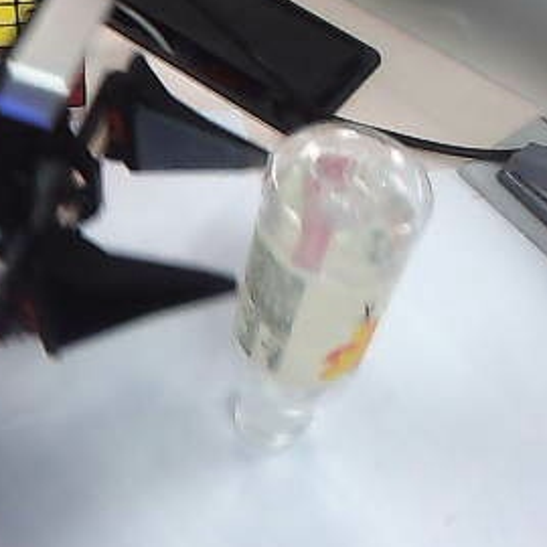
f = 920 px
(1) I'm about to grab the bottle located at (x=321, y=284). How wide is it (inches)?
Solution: 2.3in, roughly.
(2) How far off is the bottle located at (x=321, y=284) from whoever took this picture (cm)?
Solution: Maybe 33.8cm.
